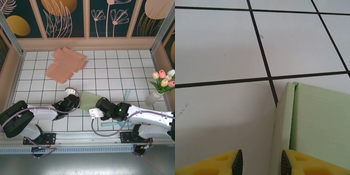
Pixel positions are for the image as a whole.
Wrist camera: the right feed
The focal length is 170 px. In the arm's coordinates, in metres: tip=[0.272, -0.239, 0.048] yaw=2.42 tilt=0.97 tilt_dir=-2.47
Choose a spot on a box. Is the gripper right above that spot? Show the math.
Box: pixel (337, 134)
Going straight down, the gripper lands at: (248, 164)
Error right in the image ≈ 0.052 m
Error up in the image ≈ 0.017 m
Image right, in the arm's axes = (cos(yaw), sin(yaw)) = (cos(2.42), sin(2.42)) = (-0.751, 0.661)
Image up, in the arm's axes = (-sin(yaw), cos(yaw)) = (-0.661, -0.751)
Move = error right × image right + error up × image up = 0.052 × (-0.751, 0.661) + 0.017 × (-0.661, -0.751) = (-0.050, 0.022) m
Target = tip + move = (0.272, -0.239) + (-0.050, 0.022) = (0.222, -0.217) m
Distance to move = √((-0.050)² + 0.022²) = 0.055 m
Lined up (within 0.02 m)? 0.055 ≥ 0.02, so no
